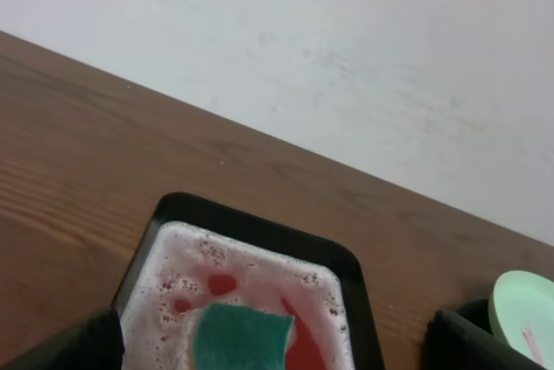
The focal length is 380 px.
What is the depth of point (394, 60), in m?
0.538
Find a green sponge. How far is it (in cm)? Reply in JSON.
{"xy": [240, 339], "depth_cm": 24.5}
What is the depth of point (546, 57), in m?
0.544
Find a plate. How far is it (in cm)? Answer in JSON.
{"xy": [546, 323], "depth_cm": 42.2}
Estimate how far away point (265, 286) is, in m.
0.319
